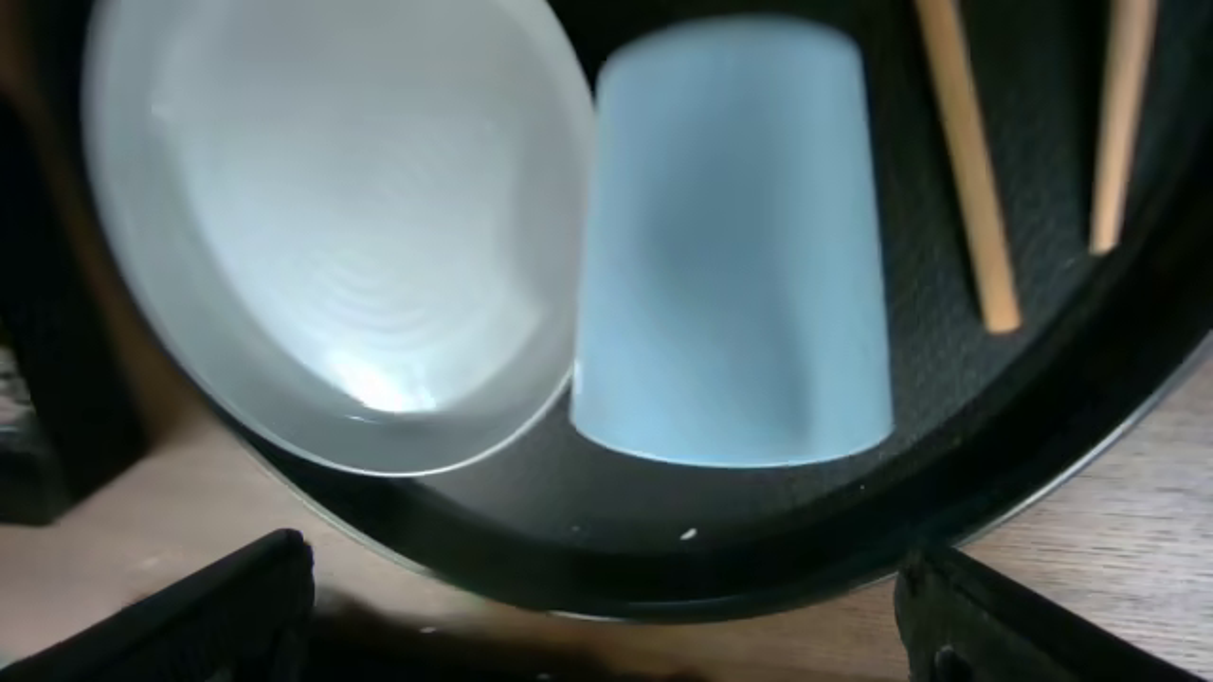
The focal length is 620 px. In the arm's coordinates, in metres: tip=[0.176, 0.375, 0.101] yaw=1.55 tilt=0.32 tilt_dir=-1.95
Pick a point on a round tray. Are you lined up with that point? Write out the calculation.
Round tray: pixel (571, 529)
Going straight down, the gripper lands at: (653, 452)
Offset right in the image ≈ -0.045 m
Offset up in the image ≈ -0.076 m
Image right, in the arm's axes = (cos(yaw), sin(yaw)) = (cos(1.55), sin(1.55)) = (0.021, 1.000)
Image up, in the arm's axes = (-sin(yaw), cos(yaw)) = (-1.000, 0.021)
Move = offset right * image right + offset up * image up = -0.045 * (0.021, 1.000) + (-0.076) * (-1.000, 0.021) = (0.075, -0.047) m
New position = tip + move = (0.176, 0.375) + (0.075, -0.047) = (0.251, 0.328) m
Distance to move = sqrt(0.075^2 + (-0.047)^2) = 0.089 m
Lined up (within 0.02 m)? 0.089 >= 0.02, so no
